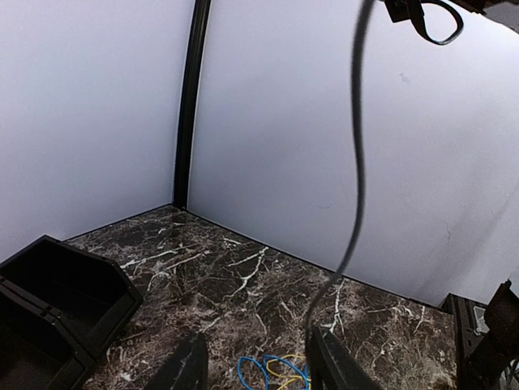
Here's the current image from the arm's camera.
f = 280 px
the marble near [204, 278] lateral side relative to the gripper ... left
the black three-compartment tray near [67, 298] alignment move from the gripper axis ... 27.8 centimeters left, 18.6 centimeters down
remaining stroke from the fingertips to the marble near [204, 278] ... 29.4 centimeters
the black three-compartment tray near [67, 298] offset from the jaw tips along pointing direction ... 17.7 centimeters
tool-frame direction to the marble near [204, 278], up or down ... down
